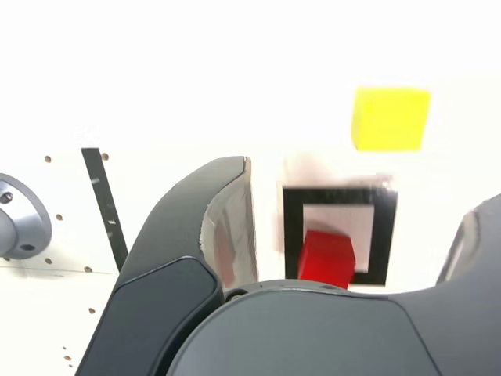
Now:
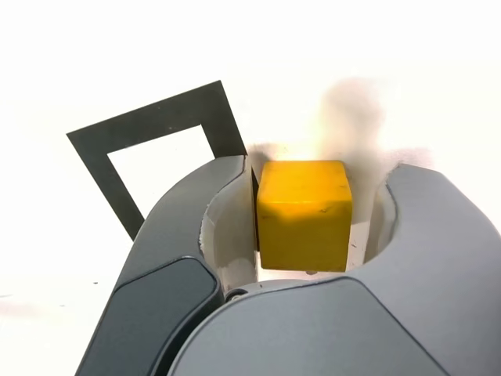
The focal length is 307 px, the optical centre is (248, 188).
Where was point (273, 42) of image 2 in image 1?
[437, 179]
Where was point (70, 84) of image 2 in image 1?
[305, 163]
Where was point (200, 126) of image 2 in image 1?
[372, 207]
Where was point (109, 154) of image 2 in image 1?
[304, 206]
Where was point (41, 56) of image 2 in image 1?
[296, 144]
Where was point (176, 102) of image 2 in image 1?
[366, 191]
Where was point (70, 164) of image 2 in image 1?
[272, 205]
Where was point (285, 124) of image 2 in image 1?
[423, 219]
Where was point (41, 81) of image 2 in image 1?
[287, 156]
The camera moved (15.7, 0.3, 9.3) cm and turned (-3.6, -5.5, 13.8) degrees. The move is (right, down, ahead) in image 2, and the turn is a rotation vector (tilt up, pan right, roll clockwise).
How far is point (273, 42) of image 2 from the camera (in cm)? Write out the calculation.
In image 1: (437, 179)
Lens distortion: small
With the camera's turn undone = (437, 179) rotated by (3.6, 5.5, -13.8) degrees = (471, 106)
Parallax in x = 471 - 273 = 198 px
Pixels from centre = 471 - 248 = 223 px
Depth = (focal length * move right - pixels from centre * move ahead) / parallax = (307 * 15.7 - 223 * 9.3) / 198 = (4819.9 - 2073.9) / 198 = 2746 / 198 = 13.9 cm
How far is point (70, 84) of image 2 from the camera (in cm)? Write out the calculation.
In image 1: (305, 163)
Lens distortion: small
With the camera's turn undone = (305, 163) rotated by (3.6, 5.5, -13.8) degrees = (326, 126)
Parallax in x = 326 - 70 = 256 px
Pixels from centre = 326 - 248 = 78 px
Depth = (focal length * move right - pixels from centre * move ahead) / parallax = (307 * 15.7 - 78 * 9.3) / 256 = (4819.9 - 725.4) / 256 = 4094.5 / 256 = 16.0 cm
